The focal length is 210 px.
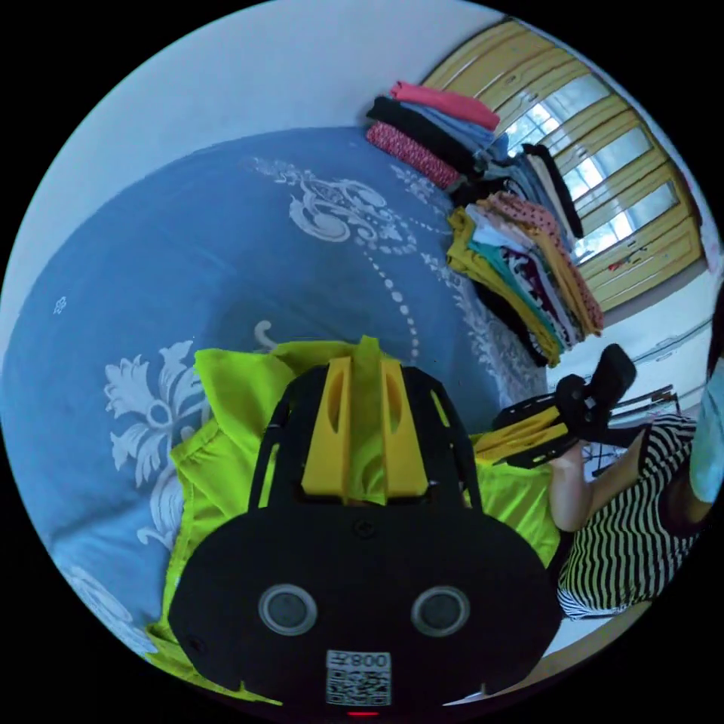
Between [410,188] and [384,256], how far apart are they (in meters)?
0.332

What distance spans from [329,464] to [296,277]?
18.3cm

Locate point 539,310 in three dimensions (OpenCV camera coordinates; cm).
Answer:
(35.0, -11.5, 32.5)

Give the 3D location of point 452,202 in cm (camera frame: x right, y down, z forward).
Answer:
(26.6, -49.4, 48.3)

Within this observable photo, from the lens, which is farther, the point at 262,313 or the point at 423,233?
the point at 423,233

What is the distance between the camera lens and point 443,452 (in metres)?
0.072

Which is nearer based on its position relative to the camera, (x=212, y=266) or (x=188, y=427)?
(x=188, y=427)

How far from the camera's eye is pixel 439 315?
10.73 inches

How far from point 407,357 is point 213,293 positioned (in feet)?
0.656

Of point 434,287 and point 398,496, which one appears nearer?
point 398,496

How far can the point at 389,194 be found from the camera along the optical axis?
33.6cm

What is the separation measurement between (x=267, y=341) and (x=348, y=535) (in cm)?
15.5

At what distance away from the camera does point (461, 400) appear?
0.248 m

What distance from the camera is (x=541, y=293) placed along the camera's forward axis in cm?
30.3

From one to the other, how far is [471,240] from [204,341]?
43.0 centimetres

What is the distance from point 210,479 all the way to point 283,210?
0.290 metres

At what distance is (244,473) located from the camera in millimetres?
121

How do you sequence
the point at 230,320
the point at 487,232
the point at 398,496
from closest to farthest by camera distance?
1. the point at 398,496
2. the point at 230,320
3. the point at 487,232

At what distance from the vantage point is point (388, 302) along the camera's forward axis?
23.7cm

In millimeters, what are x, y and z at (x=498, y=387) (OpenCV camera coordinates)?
(214, 30, 296)

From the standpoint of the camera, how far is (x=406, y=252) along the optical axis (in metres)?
0.286

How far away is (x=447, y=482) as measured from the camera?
62 millimetres

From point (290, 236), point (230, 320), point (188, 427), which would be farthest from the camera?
point (290, 236)
